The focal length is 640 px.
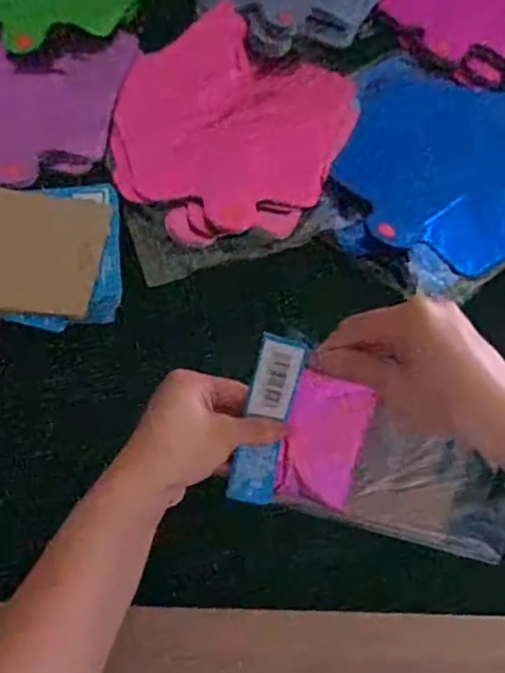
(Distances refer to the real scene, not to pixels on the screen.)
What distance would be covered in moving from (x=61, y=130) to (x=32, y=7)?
0.162 metres

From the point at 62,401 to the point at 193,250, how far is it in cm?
17.0

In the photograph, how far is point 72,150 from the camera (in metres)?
0.601

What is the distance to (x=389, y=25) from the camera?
74.2 cm

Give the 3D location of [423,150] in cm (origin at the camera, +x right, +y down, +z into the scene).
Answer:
(15.8, -17.1, 64.2)

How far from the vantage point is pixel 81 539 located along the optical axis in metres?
0.341

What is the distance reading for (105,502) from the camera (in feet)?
1.141

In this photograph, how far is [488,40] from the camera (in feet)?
2.418

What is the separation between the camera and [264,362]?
418 mm

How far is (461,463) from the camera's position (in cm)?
41.6

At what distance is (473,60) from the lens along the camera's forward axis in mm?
726

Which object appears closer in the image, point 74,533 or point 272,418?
point 74,533

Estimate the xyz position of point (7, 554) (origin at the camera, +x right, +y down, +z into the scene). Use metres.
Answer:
(-0.184, 0.164, 0.455)

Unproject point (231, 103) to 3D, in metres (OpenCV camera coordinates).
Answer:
(-0.021, -0.217, 0.633)

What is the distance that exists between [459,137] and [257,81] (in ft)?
0.660

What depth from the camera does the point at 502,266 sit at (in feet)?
1.962

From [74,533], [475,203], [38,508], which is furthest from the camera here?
[475,203]

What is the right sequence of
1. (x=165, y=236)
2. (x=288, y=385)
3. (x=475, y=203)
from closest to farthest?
(x=288, y=385), (x=165, y=236), (x=475, y=203)

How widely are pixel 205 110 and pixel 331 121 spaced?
120mm

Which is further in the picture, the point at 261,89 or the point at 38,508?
the point at 261,89

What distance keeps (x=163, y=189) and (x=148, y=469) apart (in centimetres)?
29.4

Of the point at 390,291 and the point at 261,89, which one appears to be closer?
the point at 390,291

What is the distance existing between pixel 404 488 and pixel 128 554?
187 mm
